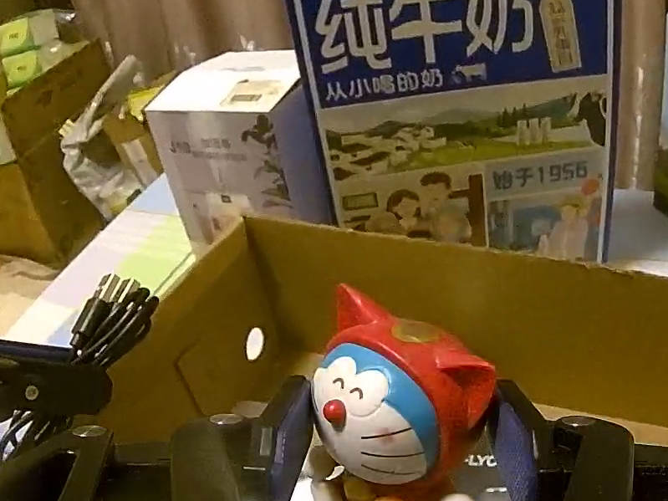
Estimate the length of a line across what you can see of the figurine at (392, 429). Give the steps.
Actual size ≈ 3.2 cm
Edges: (315, 417), (471, 442)
Apparent size = √((471 − 315)² + (442 − 417)²) = 158 px
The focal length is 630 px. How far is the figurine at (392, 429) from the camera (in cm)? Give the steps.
Distance from the camera = focal length × actual size ÷ apparent size = 630 × 3.2 ÷ 158 = 12.8 cm
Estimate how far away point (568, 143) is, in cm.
44.7
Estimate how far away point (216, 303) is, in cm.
40.3
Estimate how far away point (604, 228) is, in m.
0.497
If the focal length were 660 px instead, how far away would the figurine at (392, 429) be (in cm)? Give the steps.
Distance from the camera = focal length × actual size ÷ apparent size = 660 × 3.2 ÷ 158 = 13.4 cm
